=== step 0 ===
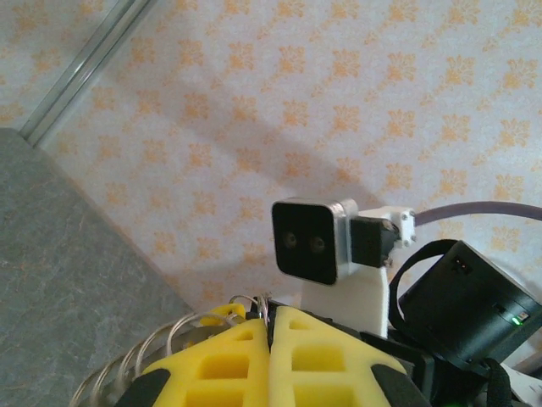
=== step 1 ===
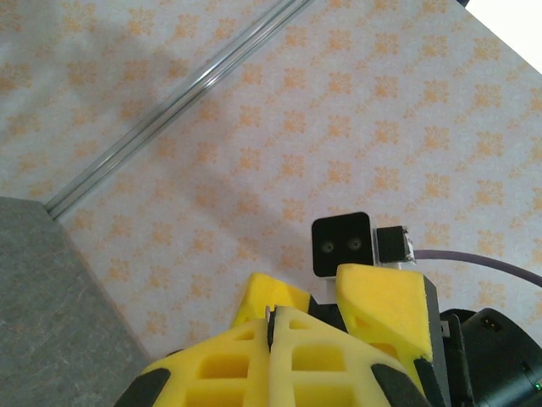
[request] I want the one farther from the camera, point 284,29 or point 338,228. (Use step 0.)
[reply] point 284,29
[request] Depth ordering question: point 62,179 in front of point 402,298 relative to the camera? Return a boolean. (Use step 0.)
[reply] False
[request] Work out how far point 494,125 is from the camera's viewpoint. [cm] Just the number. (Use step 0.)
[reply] 56.8
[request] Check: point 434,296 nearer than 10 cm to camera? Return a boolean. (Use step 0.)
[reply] False
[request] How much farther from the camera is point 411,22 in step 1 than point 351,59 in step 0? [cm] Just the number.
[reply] 10.0
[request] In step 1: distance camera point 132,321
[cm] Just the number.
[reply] 70.5
